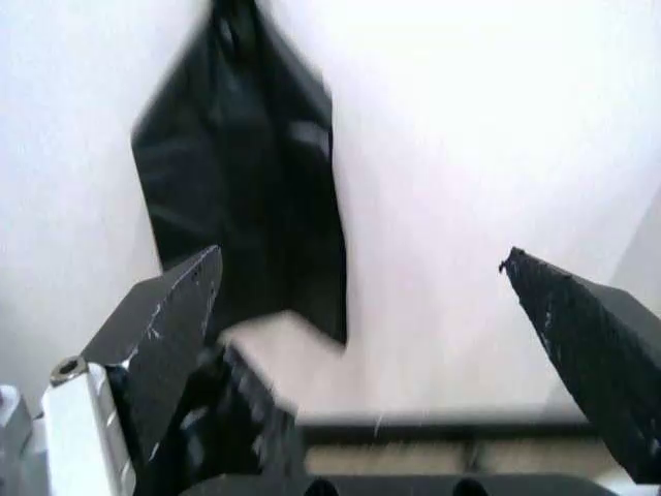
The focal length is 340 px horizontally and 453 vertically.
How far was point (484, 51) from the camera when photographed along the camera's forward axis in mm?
423

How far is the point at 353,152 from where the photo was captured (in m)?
0.47

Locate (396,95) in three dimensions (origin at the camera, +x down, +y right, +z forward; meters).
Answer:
(-0.155, 0.093, 0.447)

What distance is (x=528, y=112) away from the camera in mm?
438

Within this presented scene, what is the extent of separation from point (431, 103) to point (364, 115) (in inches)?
3.54

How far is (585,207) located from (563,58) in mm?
158

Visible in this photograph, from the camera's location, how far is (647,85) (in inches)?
16.39

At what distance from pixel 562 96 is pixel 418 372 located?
366 millimetres

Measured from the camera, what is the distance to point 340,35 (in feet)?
1.42

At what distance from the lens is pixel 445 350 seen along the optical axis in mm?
547

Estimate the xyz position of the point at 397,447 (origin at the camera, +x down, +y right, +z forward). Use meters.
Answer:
(0.274, 0.130, 0.611)

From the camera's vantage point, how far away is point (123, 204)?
1.725 feet

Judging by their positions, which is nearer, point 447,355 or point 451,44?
point 451,44

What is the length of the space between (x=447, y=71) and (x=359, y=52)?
0.381 feet

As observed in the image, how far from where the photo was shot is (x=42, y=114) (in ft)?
1.62

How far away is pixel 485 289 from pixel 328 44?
1.162ft

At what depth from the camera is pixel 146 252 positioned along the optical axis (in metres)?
0.55

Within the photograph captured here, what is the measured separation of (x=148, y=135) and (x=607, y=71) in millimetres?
589

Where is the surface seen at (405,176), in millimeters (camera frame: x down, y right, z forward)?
(-78, 112, 475)
